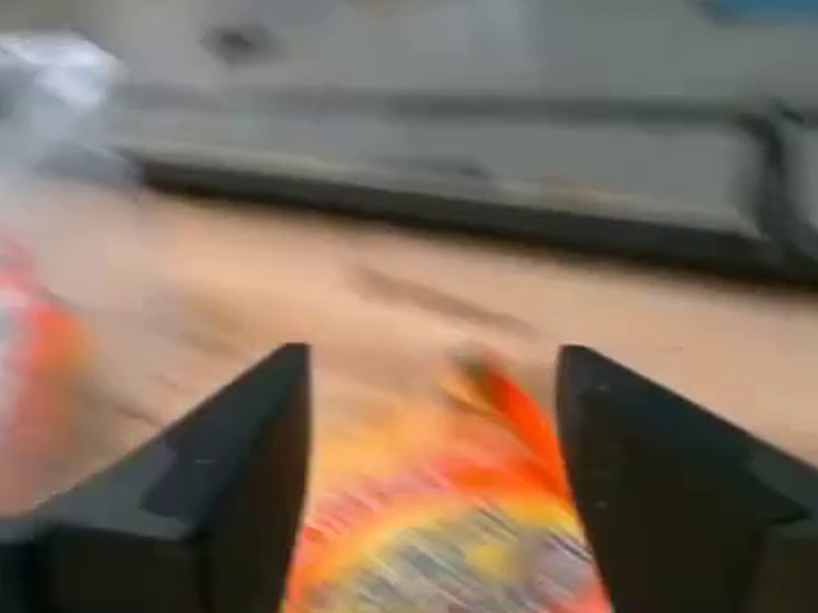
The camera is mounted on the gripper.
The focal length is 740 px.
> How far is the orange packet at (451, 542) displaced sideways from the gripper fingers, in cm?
1.6 cm to the right.
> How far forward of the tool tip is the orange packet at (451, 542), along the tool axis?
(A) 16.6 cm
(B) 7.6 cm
B
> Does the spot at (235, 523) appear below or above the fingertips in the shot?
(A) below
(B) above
A
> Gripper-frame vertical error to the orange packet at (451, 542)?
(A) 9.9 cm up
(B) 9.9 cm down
B
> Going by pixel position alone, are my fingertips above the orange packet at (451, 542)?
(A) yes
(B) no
A
